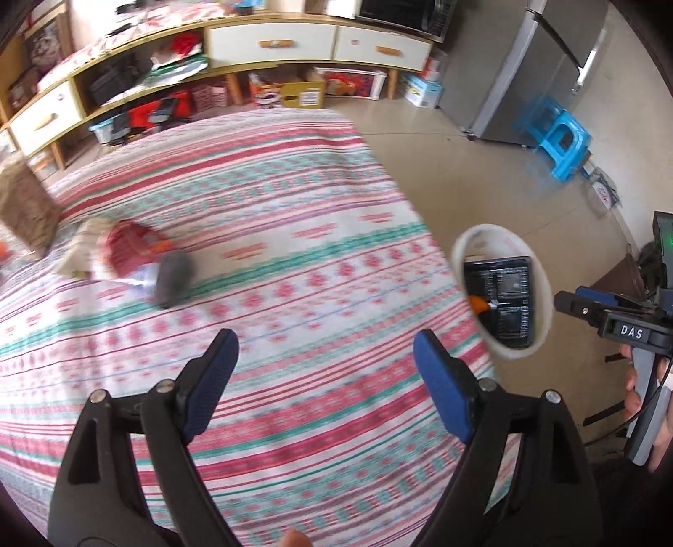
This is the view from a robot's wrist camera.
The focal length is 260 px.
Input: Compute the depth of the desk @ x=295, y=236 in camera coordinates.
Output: Approximately 0.240 m
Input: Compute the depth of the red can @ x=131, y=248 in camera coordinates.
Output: Approximately 0.168 m
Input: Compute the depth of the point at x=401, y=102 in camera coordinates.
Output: Approximately 1.124 m
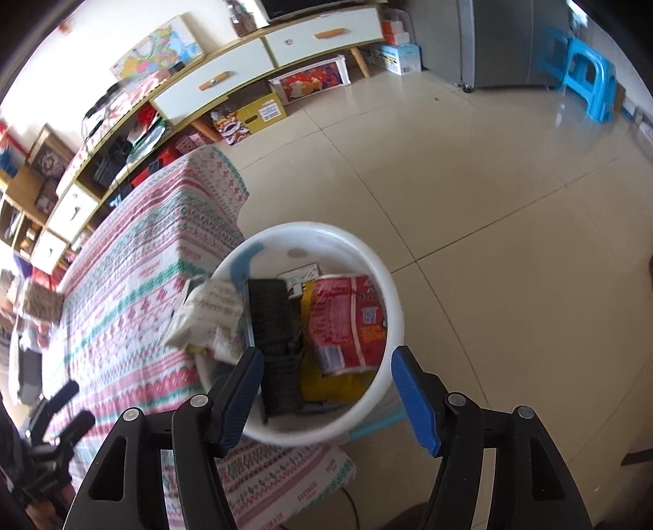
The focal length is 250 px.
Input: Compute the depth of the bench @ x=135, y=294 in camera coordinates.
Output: Approximately 0.243 m
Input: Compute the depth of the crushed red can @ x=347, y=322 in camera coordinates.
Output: Approximately 0.193 m
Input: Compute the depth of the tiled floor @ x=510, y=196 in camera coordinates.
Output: Approximately 0.496 m
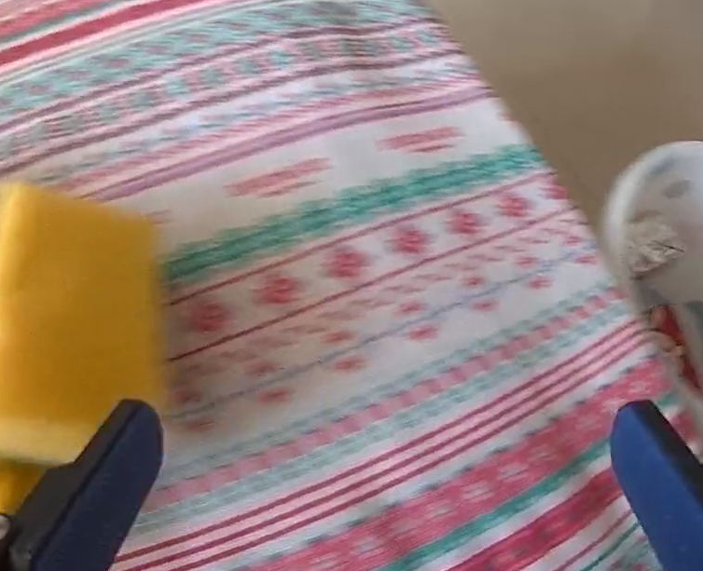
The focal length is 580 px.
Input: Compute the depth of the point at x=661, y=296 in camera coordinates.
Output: Approximately 0.414 m
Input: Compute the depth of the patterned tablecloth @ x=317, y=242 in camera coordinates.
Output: Approximately 0.226 m
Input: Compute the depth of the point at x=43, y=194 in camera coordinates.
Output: Approximately 0.168 m
